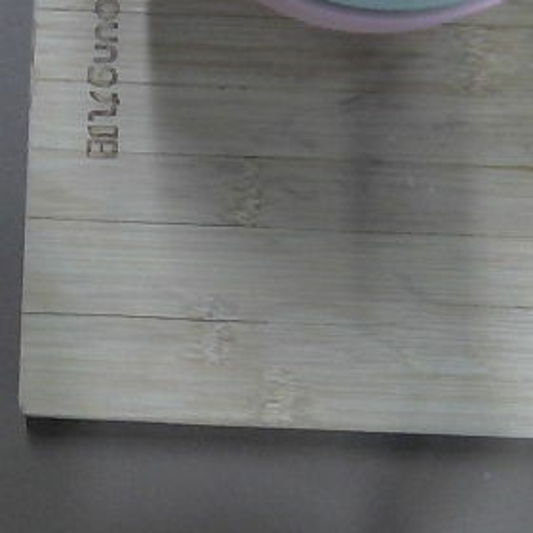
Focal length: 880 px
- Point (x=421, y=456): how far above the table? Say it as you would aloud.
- Zero inches.
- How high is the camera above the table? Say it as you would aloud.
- Twelve inches.
